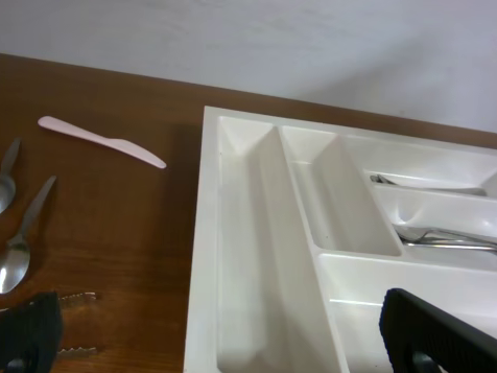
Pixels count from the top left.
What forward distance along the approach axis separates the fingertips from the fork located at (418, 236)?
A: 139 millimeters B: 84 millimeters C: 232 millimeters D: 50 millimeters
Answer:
C: 232 millimeters
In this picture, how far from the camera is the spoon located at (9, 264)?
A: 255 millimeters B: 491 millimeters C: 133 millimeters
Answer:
A: 255 millimeters
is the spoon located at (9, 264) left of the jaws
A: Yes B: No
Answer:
A: Yes
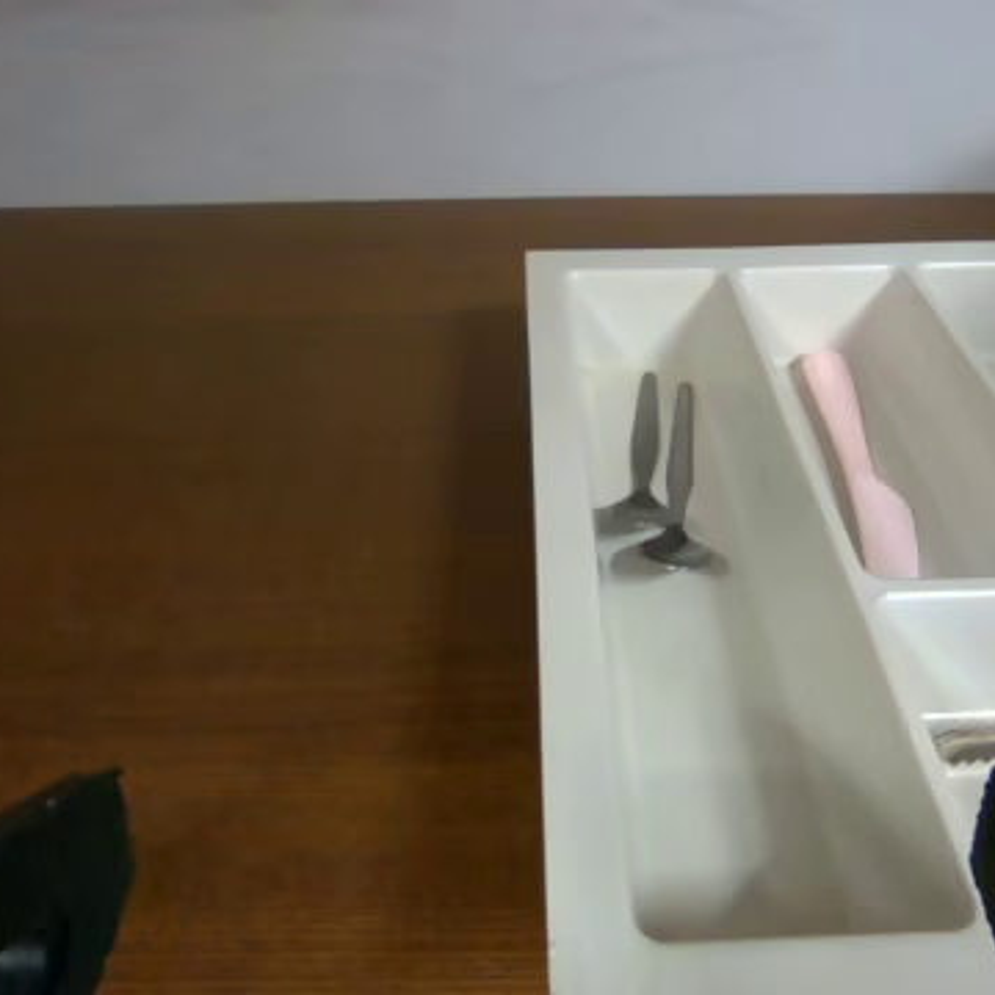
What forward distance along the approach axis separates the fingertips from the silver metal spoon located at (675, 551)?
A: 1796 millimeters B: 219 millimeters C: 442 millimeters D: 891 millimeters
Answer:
B: 219 millimeters
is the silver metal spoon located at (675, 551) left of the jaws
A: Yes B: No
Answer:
B: No
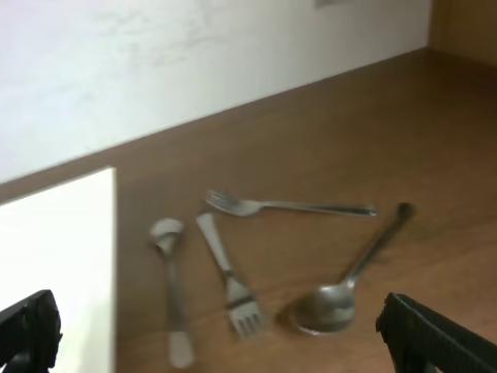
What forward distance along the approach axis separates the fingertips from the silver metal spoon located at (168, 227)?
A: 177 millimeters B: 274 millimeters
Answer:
B: 274 millimeters
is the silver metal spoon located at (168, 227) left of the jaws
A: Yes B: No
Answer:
A: Yes
